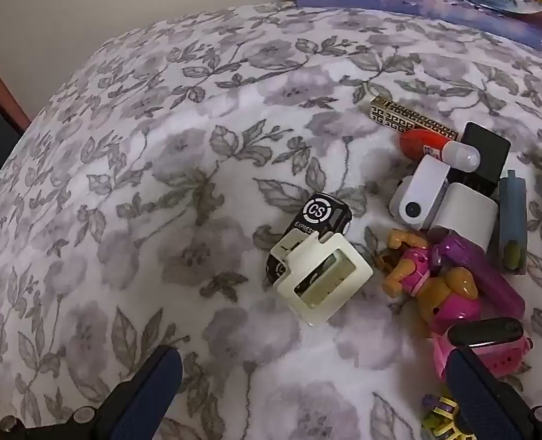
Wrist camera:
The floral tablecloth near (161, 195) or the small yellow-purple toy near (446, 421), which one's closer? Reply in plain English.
Looking at the small yellow-purple toy near (446, 421) and the floral tablecloth near (161, 195), what sits nearer the lens is the small yellow-purple toy.
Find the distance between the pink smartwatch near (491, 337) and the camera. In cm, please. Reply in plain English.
From the lens, the pink smartwatch near (491, 337) is about 12 centimetres away.
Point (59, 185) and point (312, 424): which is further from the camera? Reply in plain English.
Between point (59, 185) and point (312, 424), the more distant from the lens is point (59, 185).
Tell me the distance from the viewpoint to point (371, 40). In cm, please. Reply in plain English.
The estimated depth of point (371, 40) from the camera is 35 centimetres.
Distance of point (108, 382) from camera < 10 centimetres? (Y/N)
N
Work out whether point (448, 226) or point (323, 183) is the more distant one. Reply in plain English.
Given point (448, 226) and point (323, 183), the farther one from the lens is point (323, 183).
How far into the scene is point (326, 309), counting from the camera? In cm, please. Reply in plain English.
Relative to the camera, point (326, 309) sits at a depth of 17 centimetres.
